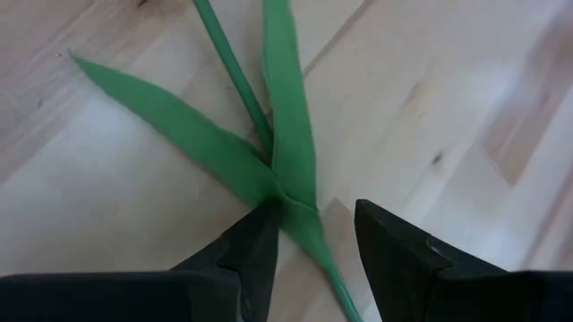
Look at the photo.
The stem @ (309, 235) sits 0.008 metres from the gripper's fingertips.
